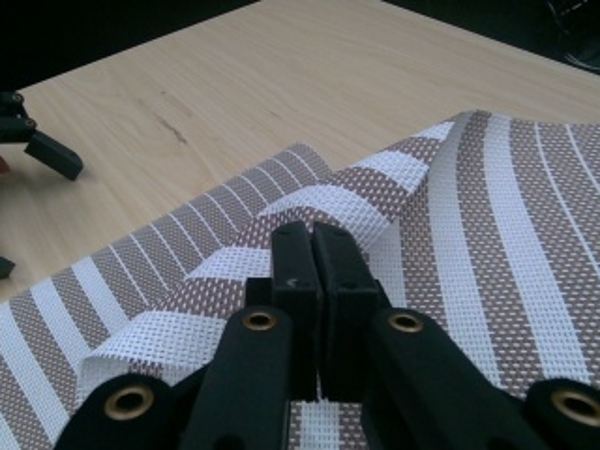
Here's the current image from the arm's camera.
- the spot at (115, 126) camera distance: 36 cm
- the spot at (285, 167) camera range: 27 cm
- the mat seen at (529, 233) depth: 17 cm
